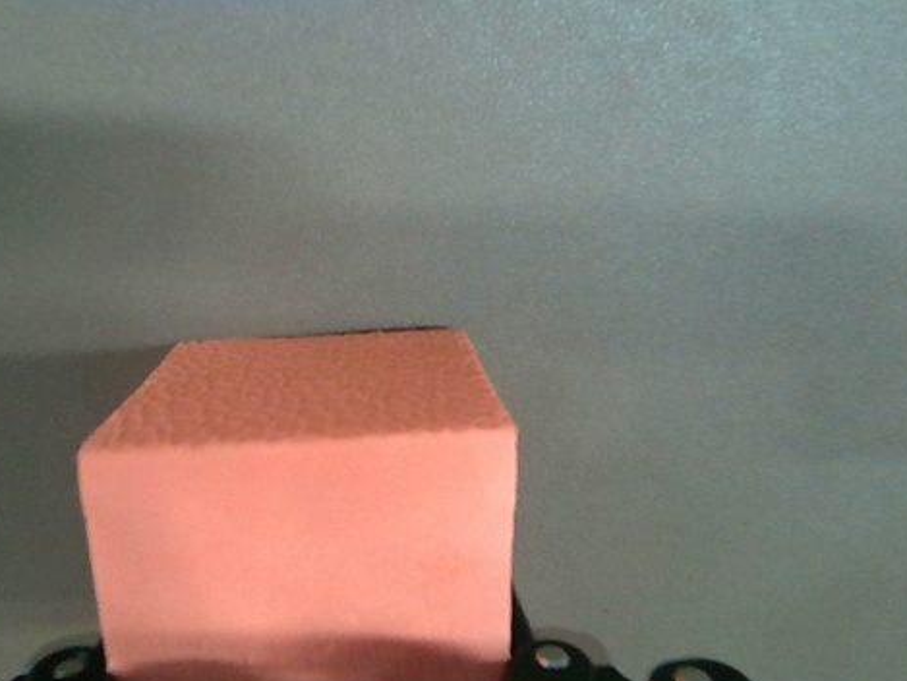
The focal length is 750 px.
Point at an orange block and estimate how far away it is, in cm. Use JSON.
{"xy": [300, 498], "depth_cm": 10.1}
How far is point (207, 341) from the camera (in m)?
0.157
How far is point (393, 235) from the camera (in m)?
0.155
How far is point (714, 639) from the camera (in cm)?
19.3
